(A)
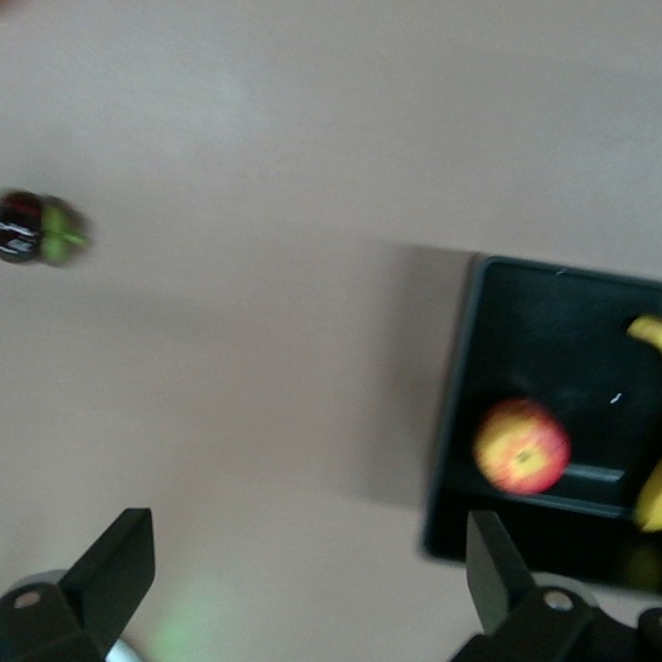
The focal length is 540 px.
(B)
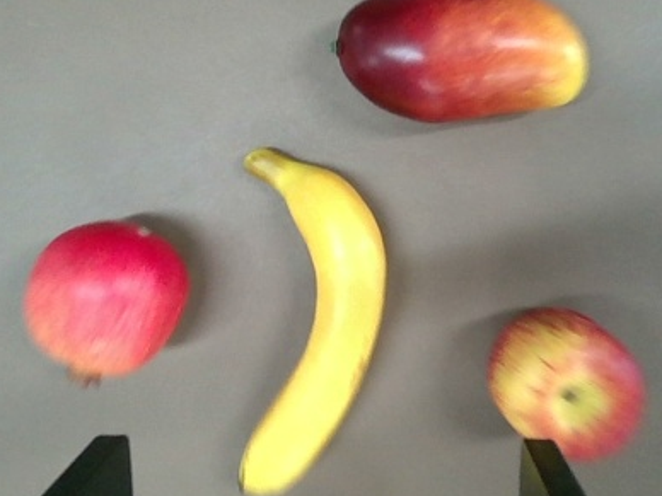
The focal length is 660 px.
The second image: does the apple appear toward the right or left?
right
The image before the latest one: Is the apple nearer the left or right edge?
right
